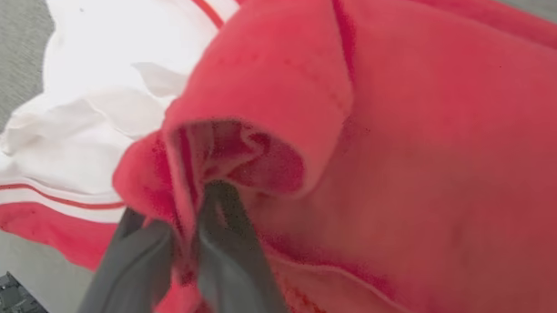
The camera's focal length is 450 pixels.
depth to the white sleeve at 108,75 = 18.1 cm.
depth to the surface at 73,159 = 18.7 cm.
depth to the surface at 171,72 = 17.1 cm.
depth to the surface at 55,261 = 23.2 cm.
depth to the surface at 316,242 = 15.3 cm.
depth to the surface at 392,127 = 14.6 cm.
